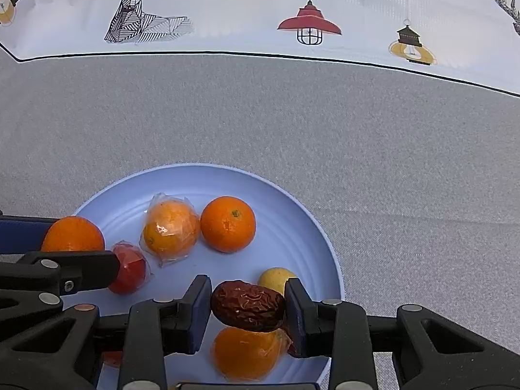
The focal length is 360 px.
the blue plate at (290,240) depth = 25.0 cm
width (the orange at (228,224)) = 3.6 cm
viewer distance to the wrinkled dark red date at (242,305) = 13.5 cm
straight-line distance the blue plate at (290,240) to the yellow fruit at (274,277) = 3.8 cm
